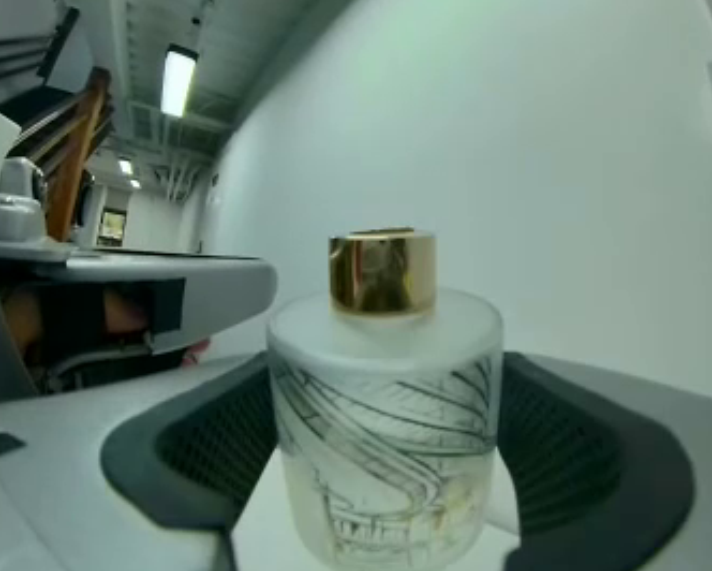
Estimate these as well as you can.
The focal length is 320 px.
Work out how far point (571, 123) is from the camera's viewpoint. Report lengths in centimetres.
36.6
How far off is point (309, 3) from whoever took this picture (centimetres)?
145.0
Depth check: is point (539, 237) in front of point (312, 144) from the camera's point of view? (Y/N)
Y
